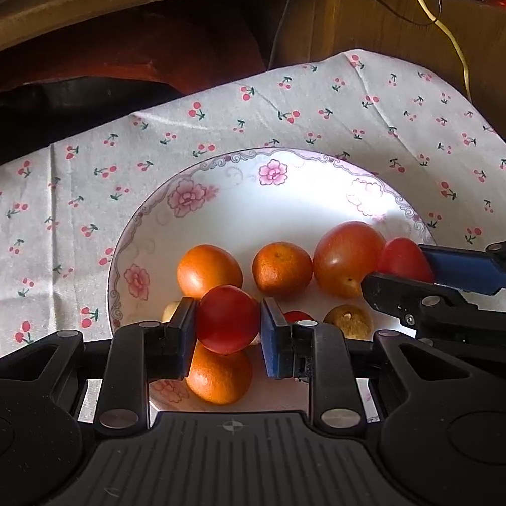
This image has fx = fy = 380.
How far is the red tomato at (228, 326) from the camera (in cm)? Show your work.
Real span ≈ 2.8 cm
Edge pixels: (228, 285), (228, 354)
Span in the image = 354 - 285 = 69 px
Distance from the camera = focal length × real span / span in the image = 380 × 2.8 / 69 = 15.4 cm
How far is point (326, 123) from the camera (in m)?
0.308
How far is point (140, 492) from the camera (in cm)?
4.2
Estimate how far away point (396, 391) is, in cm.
6.9
